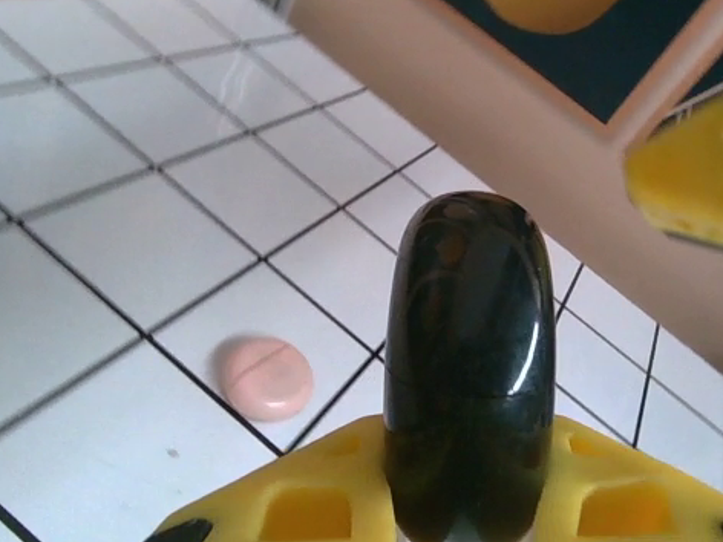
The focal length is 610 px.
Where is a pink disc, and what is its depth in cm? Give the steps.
Location: (265, 375)
Opposite edges: (221, 378), (313, 378)
Apparent size = 313 - 221 = 92 px
True size ~ 4.9 cm
Distance = focal length * true size / apparent size = 610 * 4.9 / 92 = 32.5 cm
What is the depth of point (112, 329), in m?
0.321
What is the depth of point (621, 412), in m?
0.495
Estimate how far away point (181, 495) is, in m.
0.282
